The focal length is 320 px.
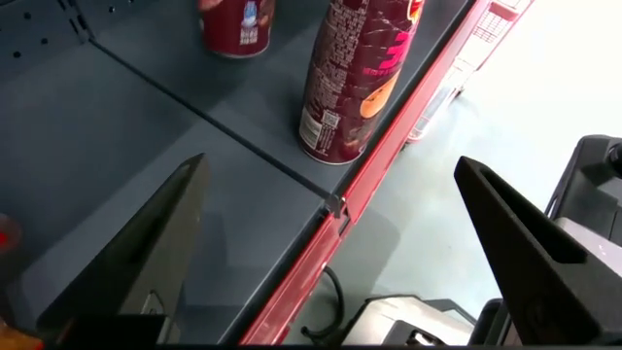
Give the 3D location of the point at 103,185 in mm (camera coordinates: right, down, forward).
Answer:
(-161, 3, 248)

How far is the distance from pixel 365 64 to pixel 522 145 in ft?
5.708

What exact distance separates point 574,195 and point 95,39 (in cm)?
62.4

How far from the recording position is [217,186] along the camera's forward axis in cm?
26.2

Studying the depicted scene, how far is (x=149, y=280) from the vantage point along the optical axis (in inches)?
3.09

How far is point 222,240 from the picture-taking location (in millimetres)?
240

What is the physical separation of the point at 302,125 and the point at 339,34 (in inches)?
3.80

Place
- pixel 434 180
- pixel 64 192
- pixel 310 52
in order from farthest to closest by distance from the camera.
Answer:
pixel 434 180 → pixel 310 52 → pixel 64 192

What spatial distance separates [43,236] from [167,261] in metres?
0.201

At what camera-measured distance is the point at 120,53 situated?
12.37 inches

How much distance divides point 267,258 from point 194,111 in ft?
0.512

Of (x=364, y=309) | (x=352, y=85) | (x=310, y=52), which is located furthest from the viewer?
(x=364, y=309)

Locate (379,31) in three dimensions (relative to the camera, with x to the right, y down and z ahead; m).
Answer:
(0.038, -0.082, 0.175)

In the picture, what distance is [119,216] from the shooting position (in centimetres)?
23.8

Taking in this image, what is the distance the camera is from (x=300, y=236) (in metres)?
0.252

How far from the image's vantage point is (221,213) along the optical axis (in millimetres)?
251

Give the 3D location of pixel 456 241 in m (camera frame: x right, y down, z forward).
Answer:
(0.591, 0.244, 1.302)

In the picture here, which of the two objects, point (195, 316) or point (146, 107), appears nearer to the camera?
point (195, 316)

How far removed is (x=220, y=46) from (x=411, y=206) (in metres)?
1.190

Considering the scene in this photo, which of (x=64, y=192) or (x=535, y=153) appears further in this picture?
(x=535, y=153)

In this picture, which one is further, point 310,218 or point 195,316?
point 310,218

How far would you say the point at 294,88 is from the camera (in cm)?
32.7

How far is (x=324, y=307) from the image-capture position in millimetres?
1060
